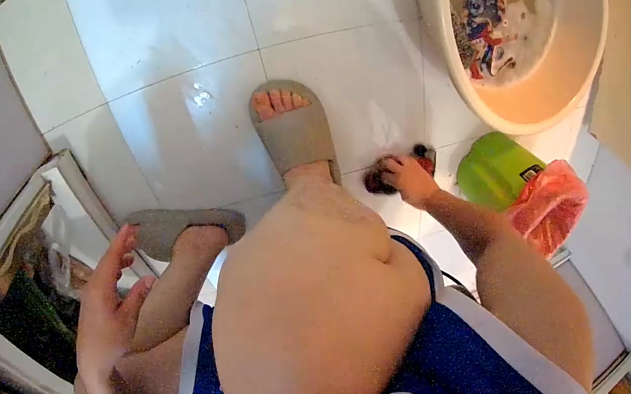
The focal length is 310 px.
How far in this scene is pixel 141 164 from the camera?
56.1 cm

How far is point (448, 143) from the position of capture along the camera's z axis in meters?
0.68

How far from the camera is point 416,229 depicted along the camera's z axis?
85.9cm

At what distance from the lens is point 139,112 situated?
1.648ft

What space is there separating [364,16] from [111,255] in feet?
1.77

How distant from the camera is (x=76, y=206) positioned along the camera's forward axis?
483 millimetres

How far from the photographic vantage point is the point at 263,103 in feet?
1.67

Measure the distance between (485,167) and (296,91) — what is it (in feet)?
1.57

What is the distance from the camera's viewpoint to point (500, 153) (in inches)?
25.73

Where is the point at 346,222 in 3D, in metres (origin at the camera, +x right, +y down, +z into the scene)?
(0.023, 0.019, 0.231)

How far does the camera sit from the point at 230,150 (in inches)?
22.86

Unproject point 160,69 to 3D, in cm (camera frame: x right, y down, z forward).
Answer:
(-26.9, -22.3, 46.4)

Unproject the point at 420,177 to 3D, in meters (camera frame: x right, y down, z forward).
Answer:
(0.209, -0.037, 0.594)

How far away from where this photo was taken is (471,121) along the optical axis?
0.67 m
